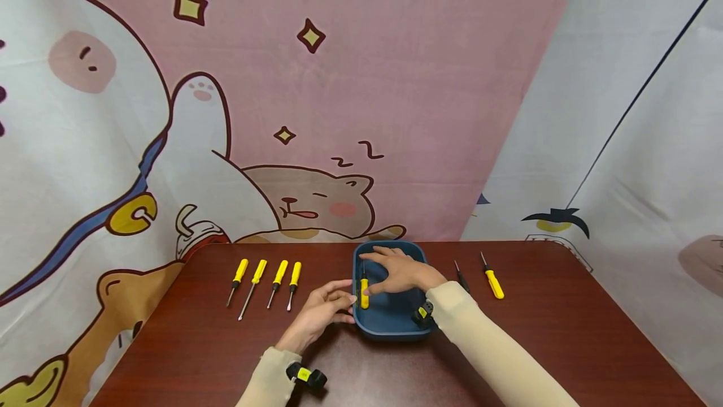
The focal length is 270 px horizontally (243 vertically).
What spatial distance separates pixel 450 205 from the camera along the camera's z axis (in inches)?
25.11

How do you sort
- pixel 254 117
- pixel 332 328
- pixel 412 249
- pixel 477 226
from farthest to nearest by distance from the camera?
pixel 477 226 > pixel 412 249 > pixel 332 328 > pixel 254 117

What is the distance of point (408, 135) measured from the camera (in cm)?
50.2

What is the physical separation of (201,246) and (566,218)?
955 millimetres

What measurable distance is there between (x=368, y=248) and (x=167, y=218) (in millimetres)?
466

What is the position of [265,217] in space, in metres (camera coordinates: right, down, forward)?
(-0.226, 0.034, 0.677)

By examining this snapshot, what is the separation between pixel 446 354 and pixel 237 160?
58.4cm

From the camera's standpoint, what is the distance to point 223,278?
2.109 ft

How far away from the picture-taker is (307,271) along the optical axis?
2.167ft

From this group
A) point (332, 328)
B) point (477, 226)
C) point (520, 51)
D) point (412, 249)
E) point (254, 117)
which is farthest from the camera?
point (477, 226)

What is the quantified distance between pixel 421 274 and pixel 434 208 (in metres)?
0.230

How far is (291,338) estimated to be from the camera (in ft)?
1.403

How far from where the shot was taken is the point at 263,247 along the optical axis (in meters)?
0.738

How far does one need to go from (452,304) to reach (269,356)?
0.966 ft

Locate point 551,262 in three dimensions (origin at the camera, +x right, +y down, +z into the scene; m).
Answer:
(0.491, 0.159, 0.662)

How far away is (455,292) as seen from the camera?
41.1cm

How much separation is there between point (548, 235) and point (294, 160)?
0.689 meters

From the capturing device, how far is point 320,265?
0.682 meters

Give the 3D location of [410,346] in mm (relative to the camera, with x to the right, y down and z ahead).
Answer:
(108, 298, 506)

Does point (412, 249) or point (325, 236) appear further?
point (325, 236)

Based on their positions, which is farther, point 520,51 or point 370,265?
point 370,265

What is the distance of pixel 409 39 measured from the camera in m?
0.391
